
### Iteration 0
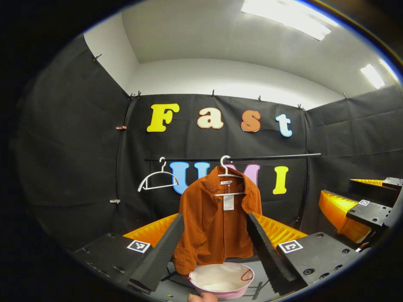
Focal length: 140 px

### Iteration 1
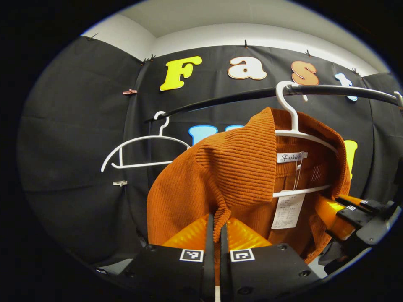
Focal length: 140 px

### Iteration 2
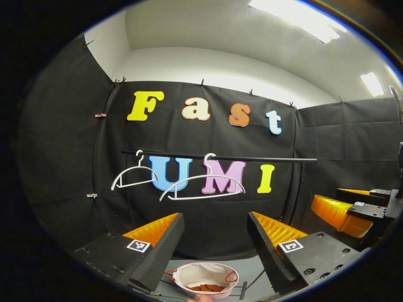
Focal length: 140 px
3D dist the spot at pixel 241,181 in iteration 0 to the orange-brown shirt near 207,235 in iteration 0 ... 35.2 centimetres
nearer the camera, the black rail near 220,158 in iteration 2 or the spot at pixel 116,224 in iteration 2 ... The black rail near 220,158 in iteration 2
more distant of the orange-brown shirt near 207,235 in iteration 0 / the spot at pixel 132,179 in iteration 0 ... The spot at pixel 132,179 in iteration 0
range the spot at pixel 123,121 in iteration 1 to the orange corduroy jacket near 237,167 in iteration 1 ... 100.4 centimetres
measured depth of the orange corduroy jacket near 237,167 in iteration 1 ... 11.4 centimetres
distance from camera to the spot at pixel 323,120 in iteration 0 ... 90.0 centimetres
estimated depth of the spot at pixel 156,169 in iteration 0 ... 112.1 centimetres
